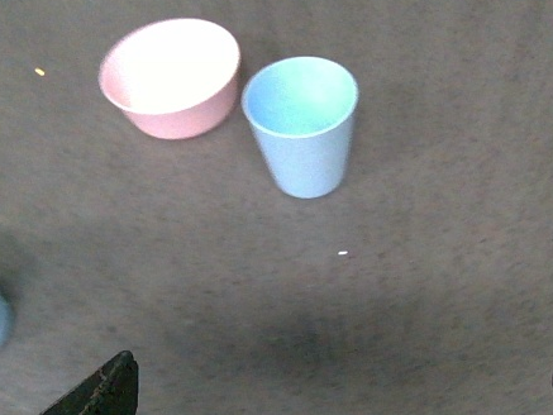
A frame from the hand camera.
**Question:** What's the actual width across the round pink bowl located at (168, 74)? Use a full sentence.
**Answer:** The round pink bowl located at (168, 74) is roughly 12.3 centimetres across.

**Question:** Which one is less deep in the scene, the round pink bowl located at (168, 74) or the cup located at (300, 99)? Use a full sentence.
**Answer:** The nearer to the camera, of the round pink bowl located at (168, 74) and the cup located at (300, 99), is the cup.

